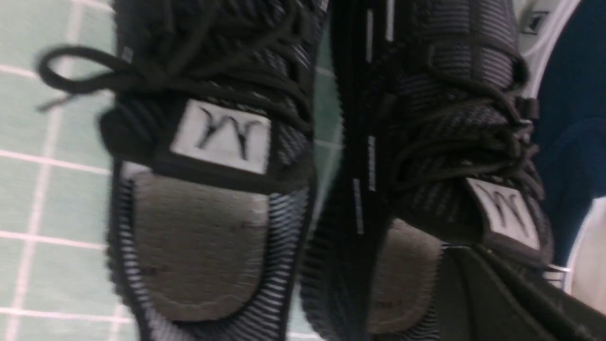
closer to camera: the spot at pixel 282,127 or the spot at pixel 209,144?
It looks like the spot at pixel 209,144 is nearer.
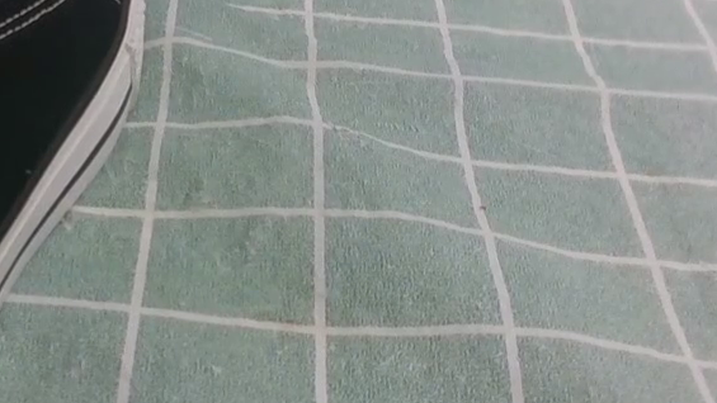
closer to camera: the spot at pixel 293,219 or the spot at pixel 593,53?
It looks like the spot at pixel 293,219 is nearer.
